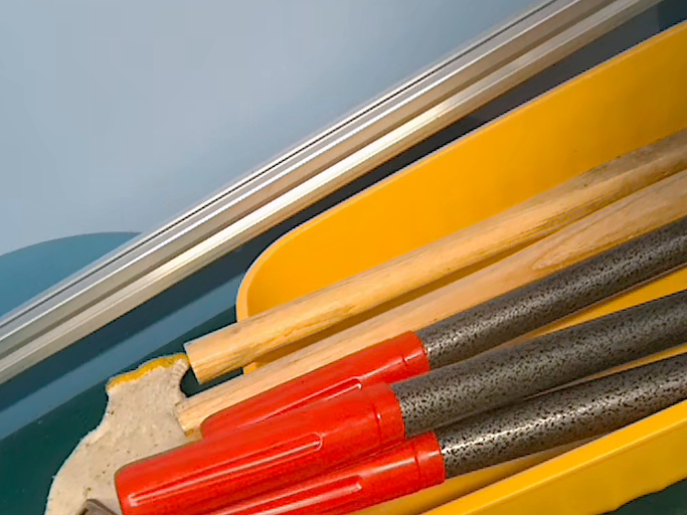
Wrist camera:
What's the camera's distance to the small hoe at (583, 350)?

0.281 meters

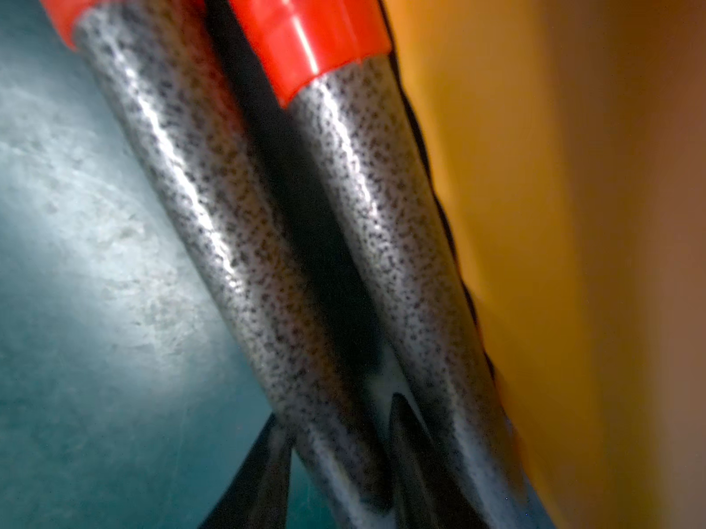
What's the camera's distance to point (88, 337)?

0.082 meters

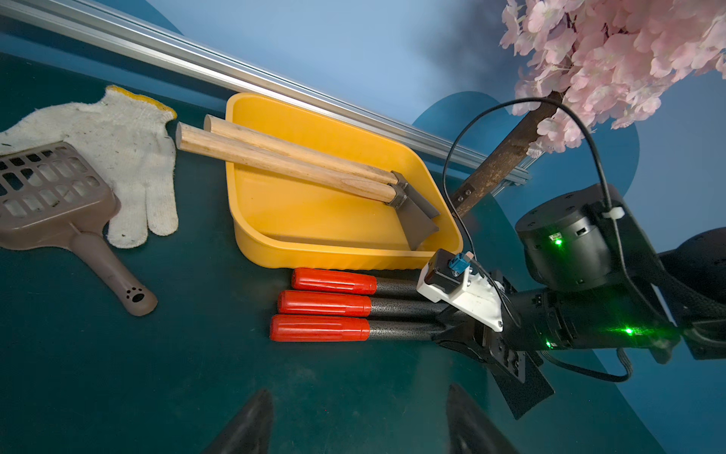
What's the camera's distance to the white glove at (125, 149)?

0.283 meters

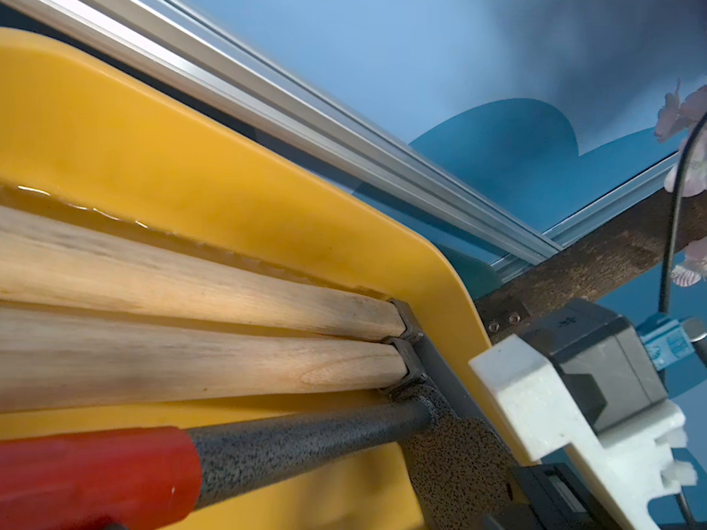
What's the camera's distance to point (563, 215)?

0.658 meters

